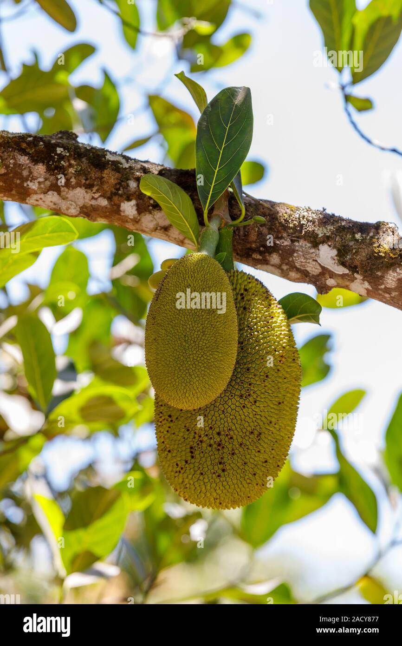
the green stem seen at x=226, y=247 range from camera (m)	1.105
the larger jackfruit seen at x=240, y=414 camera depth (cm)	105.1
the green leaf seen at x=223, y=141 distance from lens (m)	1.083
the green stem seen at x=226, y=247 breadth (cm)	2.1
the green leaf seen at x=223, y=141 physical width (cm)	6.8
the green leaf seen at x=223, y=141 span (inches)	6.4
